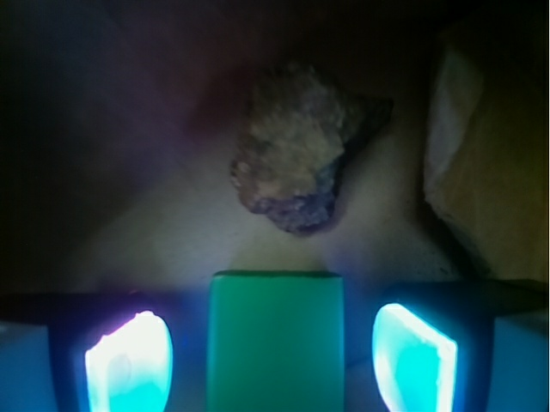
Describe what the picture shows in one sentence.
A dim view shows a rough, rock-like lump on a flat surface, with a green block-like shape between two brightly glowing gripper fingers and a brownish object at the right.
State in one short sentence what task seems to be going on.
A gripper seems to be approaching an object, perhaps to pick it up.
If I'm looking through this camera, how far away is the point at 396,187? Roughly is fine.
Estimated at 74 millimeters.
Give me the range from the camera to the point at 58,93. Roughly is fine.
Maybe 76 millimeters.
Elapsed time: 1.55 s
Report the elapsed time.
1.55 s
Quick one: depth of the green block at 275,341? Roughly is fine.
Depth: 59 millimeters.
how far between the point at 151,116 and the green block at 275,341
Roughly is fine.
approx 64 millimeters
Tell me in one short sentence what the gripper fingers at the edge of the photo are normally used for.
They are normally used for grasping and holding objects.
